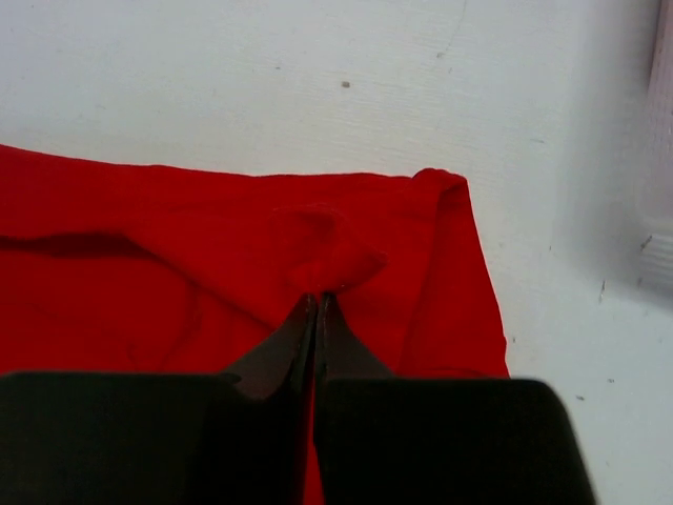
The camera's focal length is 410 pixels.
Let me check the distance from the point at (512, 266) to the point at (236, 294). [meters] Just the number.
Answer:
0.184
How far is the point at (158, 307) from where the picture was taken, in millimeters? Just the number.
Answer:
291
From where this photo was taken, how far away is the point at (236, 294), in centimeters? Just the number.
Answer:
27.2
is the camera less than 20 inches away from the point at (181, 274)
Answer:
yep
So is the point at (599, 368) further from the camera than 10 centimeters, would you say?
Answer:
yep
